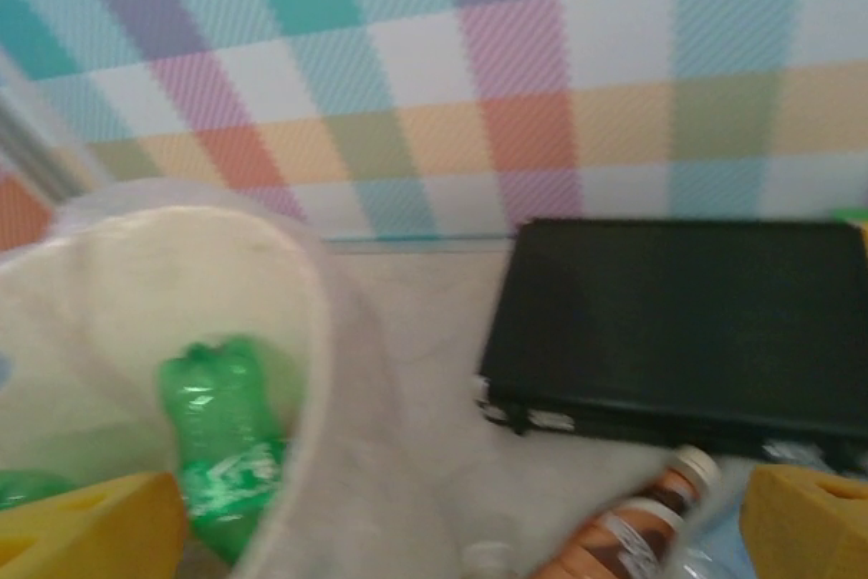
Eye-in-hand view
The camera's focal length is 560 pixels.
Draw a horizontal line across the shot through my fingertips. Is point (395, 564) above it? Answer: No
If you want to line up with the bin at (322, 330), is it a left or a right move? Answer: Left
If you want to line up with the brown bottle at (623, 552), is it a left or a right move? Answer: Right
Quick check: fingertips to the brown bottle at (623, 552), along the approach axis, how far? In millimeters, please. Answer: ~175 millimeters
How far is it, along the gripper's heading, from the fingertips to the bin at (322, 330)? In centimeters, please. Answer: ~11.1 centimeters
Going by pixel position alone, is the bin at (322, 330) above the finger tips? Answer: Yes
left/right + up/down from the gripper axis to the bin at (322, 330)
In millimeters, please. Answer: 49 millimeters to the left, then 33 millimeters down
